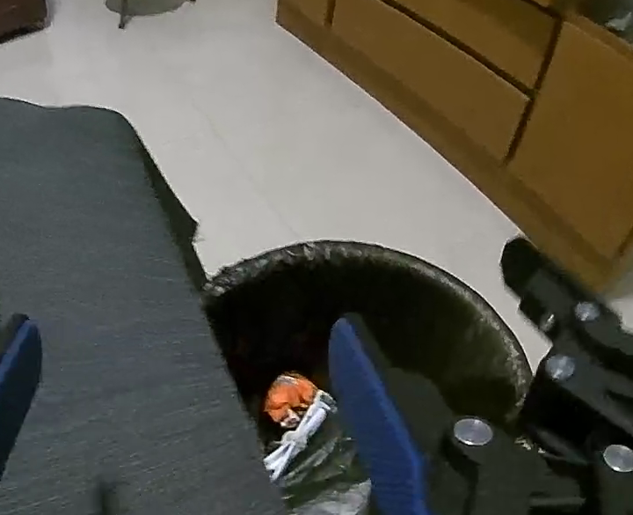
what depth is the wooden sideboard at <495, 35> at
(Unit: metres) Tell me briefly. Depth: 1.022 m.
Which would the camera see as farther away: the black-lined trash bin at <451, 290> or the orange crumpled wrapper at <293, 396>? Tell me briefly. The orange crumpled wrapper, by depth.
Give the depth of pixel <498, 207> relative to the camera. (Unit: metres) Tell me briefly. Looks like 1.218 m.
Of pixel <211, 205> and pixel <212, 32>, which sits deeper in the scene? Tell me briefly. Pixel <212, 32> is more distant.
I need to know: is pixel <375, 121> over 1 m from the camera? yep
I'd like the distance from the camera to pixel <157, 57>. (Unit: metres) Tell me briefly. Roughly 1.473 m from the viewpoint.
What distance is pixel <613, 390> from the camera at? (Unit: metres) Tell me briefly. It's about 0.104 m away.
